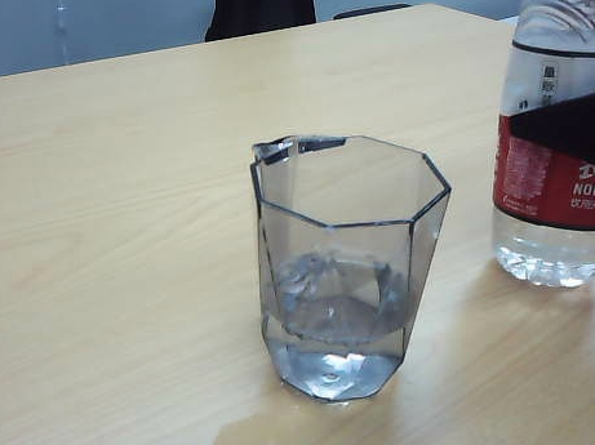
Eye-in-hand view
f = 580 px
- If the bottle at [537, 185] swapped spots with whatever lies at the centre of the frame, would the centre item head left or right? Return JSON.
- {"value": "right"}
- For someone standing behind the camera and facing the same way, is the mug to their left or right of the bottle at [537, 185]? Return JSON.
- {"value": "left"}
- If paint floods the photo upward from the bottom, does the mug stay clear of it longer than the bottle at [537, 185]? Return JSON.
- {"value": "no"}
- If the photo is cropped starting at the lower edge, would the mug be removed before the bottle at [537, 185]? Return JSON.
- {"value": "yes"}
